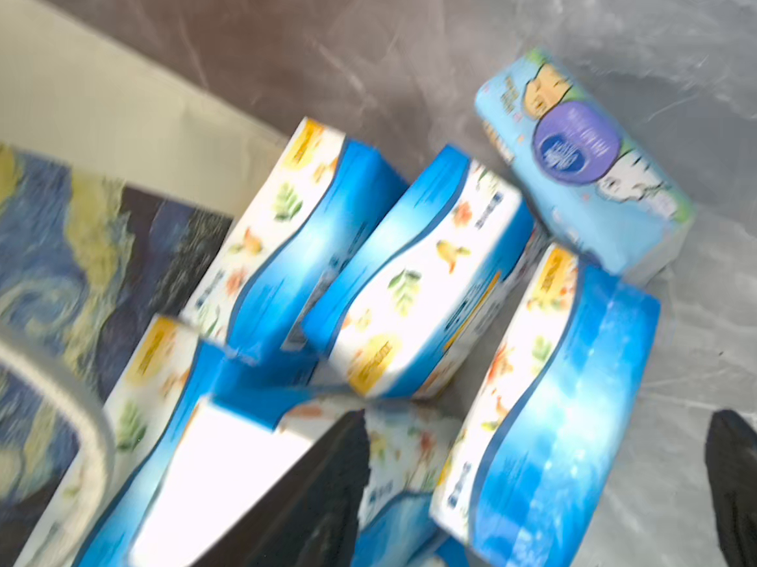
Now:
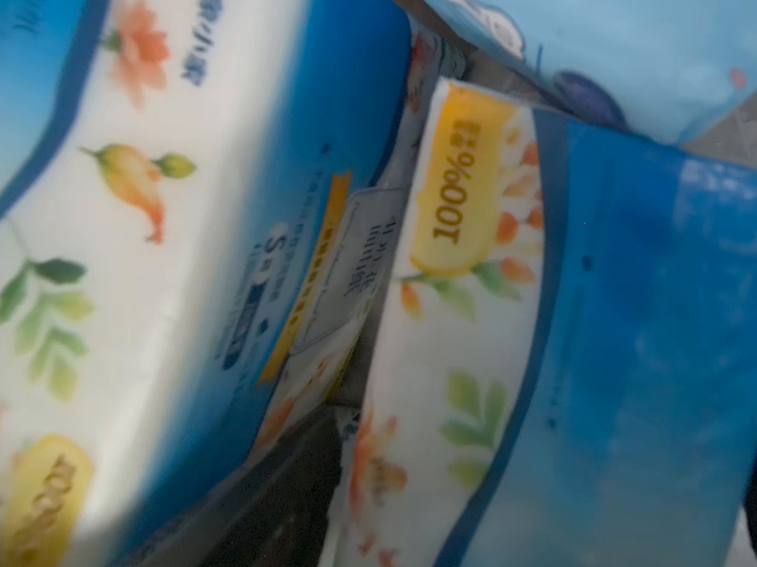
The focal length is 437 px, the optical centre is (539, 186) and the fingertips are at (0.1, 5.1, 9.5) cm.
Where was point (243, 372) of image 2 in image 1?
[445, 336]
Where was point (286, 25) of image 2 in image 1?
[510, 218]
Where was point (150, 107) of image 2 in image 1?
[460, 232]
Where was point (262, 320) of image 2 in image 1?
[459, 316]
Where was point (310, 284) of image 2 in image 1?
[474, 309]
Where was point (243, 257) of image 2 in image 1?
[469, 287]
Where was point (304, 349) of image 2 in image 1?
[460, 339]
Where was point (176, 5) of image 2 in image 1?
[478, 206]
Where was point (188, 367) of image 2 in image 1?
[440, 321]
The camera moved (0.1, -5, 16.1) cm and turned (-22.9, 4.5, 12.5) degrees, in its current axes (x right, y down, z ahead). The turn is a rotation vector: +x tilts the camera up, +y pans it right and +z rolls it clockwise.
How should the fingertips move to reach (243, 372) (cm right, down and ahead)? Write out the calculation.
In image 1: (445, 336)
Lens distortion: small
Corrected for the turn = (445, 336) rotated by (22.9, -4.5, -12.5) degrees = (430, 178)
Disparity in y = 178 - 372 = -194 px
Pixels from centre = 178 - 186 = -8 px
Depth = (focal length × move down - pixels from centre × move ahead) / disparity = (437 × (-5) - (-8) × 16.1) / (-194) = (-2185 - (-128.8)) / (-194) = -2056.2 / (-194) = 10.6 cm
Right of the camera ≈ -7.2 cm
Down from the camera ≈ 4.2 cm
Offset = (right, down, depth) - fingertips = (-7.2, 4.2, 10.6) - (0.1, 5.1, 9.5) = (-7.3, -0.9, 1.1) cm
Between the fingers? no
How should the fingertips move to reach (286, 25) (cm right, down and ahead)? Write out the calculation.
In image 1: (510, 218)
Lens distortion: small
Corrected for the turn = (510, 218) rotated by (22.9, -4.5, -12.5) degrees = (461, 49)
Disparity in x = 461 - 286 = 175 px
Pixels from centre = 461 - 539 = -78 px
Depth = (focal length × move right - pixels from centre × move ahead) / disparity = (437 × 0.1 - (-78) × 16.1) / 175 = (43.7 - (-1255.8)) / 175 = 1299.5 / 175 = 7.4 cm
Right of the camera ≈ -4.3 cm
Down from the camera ≈ -2.5 cm
Offset = (right, down, depth) - fingertips = (-4.3, -2.5, 7.4) - (0.1, 5.1, 9.5) = (-4.4, -7.6, -2.1) cm
Between the fingers? no
